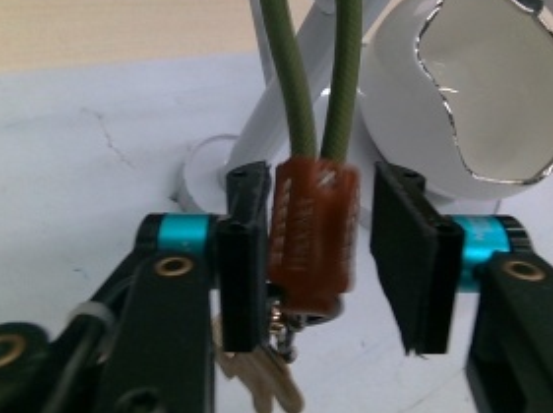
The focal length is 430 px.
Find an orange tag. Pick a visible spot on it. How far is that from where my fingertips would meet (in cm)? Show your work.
Where the fingertips would meet: pixel (316, 207), depth ≈ 11.4 cm
Orange tag: pixel (317, 183), depth ≈ 9.4 cm
Forward = object depth − fingertip depth = 9.4 − 11.4 = -2.0 cm
Right of the fingertips ≈ -0.1 cm
Down from the fingertips ≈ -0.6 cm
Distance = √(forward² + right² + down²) = √((-2.0)² + (-0.1)² + (-0.6)²) = 2.1 cm
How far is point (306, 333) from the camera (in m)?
0.221
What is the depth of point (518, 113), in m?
0.285
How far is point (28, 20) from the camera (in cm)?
26.6
